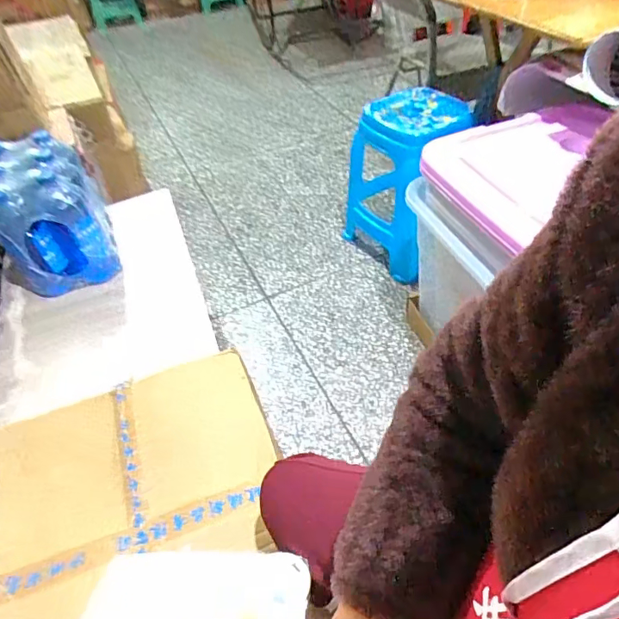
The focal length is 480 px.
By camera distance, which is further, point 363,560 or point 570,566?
point 363,560

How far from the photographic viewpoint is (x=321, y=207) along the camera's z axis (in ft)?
6.113

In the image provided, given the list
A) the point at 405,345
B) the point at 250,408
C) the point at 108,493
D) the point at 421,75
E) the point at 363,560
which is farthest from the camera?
the point at 421,75

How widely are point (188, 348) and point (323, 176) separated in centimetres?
118.5

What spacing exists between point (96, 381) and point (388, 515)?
897 mm

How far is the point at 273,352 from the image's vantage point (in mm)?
1410

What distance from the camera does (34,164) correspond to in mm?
1139

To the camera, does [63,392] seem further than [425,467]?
Yes

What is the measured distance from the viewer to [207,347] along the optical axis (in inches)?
42.59

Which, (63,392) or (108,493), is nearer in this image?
(108,493)

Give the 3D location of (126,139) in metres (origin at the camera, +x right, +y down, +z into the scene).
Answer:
(-0.663, -0.618, 1.898)

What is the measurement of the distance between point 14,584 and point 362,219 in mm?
1324

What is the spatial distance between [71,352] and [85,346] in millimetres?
31

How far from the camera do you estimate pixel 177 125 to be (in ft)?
7.779

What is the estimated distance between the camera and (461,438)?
1.080ft

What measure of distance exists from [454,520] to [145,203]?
4.286 ft

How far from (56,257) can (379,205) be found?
1.107 meters

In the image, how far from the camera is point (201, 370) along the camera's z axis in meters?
0.902

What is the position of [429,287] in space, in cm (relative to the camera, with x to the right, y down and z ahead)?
(34.8, -6.0, 138.5)

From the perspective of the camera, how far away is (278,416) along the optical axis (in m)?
1.254

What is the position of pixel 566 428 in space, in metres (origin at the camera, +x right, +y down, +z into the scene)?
(0.103, 0.047, 0.182)

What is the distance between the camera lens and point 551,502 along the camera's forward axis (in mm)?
189

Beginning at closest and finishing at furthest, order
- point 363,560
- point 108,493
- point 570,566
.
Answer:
point 570,566 < point 363,560 < point 108,493
